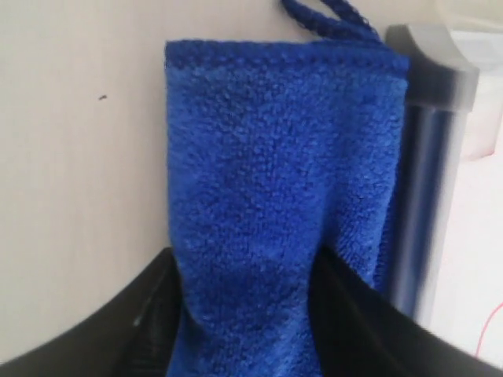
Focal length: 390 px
the blue cloth at <284, 129> offset above or below gripper aim (wrist camera): up by 0.049 metres
range to the blue cloth at <284, 129>: 0.094 metres
